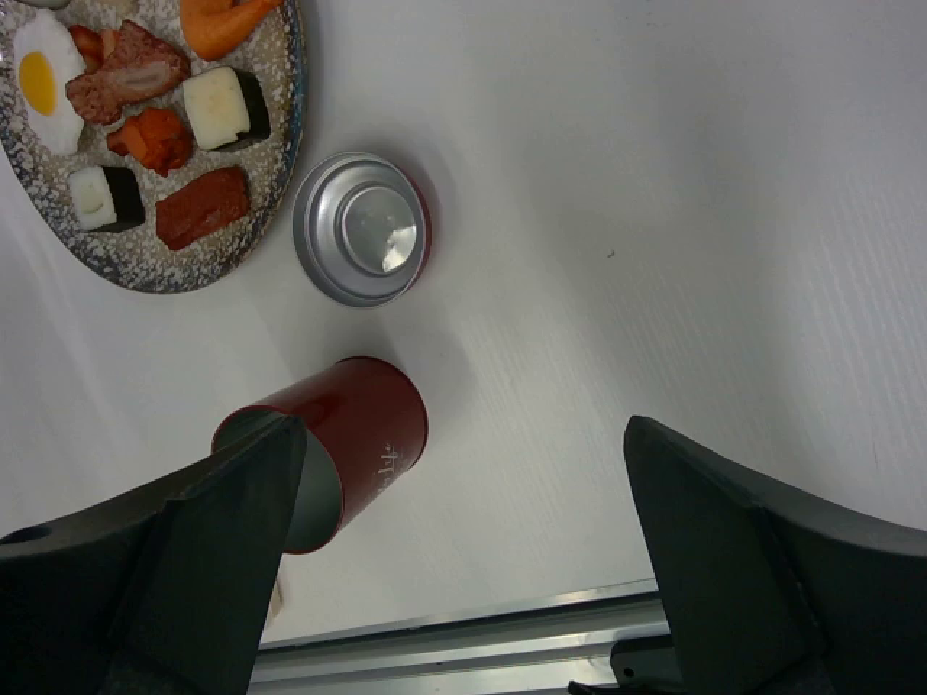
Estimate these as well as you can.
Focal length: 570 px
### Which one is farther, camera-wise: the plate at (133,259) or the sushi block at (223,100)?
The more distant is the plate.

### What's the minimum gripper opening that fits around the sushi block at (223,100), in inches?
Maybe 1.8 in.

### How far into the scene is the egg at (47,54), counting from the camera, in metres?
Around 0.366 m.

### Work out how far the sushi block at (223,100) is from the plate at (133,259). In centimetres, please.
15.1 cm or so.

